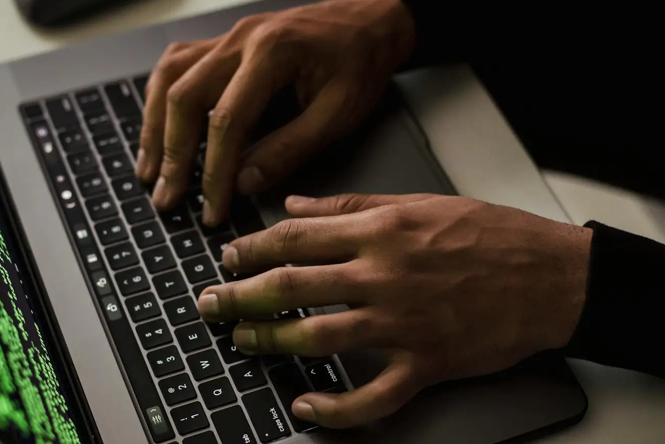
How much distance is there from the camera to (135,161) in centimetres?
76

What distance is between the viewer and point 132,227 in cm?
72

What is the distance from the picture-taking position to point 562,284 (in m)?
0.66

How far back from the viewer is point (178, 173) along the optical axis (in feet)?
2.39

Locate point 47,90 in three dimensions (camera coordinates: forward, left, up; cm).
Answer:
(79, 26, 12)

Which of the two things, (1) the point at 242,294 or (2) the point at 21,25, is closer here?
(1) the point at 242,294

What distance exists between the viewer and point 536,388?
64cm

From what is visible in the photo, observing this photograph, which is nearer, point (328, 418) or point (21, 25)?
point (328, 418)

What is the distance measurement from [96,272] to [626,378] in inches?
16.7

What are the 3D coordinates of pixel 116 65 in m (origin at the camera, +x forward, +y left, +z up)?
(0.82, 0.21, 0.15)

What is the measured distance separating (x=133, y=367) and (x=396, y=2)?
1.47ft

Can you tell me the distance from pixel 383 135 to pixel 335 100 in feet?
0.20

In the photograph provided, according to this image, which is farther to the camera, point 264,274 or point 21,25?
point 21,25

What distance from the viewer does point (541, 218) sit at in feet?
2.28

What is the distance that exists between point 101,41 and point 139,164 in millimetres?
157

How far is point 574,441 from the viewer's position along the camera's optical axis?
0.63 meters

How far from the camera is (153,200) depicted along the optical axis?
73 centimetres

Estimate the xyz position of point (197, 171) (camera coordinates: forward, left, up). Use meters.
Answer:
(0.77, 0.12, 0.04)

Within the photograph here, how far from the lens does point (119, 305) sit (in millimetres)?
665

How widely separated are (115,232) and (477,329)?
1.00 ft

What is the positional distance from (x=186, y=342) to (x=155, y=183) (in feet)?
0.55
